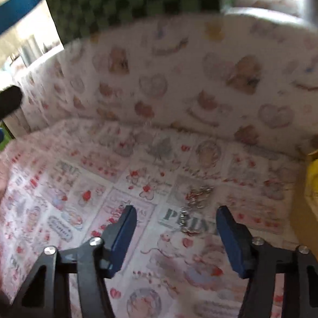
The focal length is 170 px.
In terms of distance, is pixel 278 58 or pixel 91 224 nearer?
pixel 278 58

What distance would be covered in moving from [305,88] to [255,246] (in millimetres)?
133

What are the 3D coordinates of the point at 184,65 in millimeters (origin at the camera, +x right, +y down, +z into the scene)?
(22, -88, 137)

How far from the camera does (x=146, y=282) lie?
0.353 feet

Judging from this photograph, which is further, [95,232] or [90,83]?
[90,83]

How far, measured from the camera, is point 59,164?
213 mm

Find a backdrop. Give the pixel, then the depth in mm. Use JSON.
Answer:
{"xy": [204, 71], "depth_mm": 133}

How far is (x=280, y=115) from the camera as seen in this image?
12.3cm

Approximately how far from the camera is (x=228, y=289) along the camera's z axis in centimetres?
8.9

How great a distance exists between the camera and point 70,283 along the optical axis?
4.26 inches

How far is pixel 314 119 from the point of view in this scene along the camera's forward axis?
0.103m

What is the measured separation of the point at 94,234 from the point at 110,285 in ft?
0.170

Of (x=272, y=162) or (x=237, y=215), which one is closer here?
(x=237, y=215)

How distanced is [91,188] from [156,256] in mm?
103

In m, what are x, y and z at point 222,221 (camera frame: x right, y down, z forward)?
(0.040, 0.040, 0.096)

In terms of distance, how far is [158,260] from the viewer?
0.119 m

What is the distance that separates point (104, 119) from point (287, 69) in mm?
255

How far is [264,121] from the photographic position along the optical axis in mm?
139
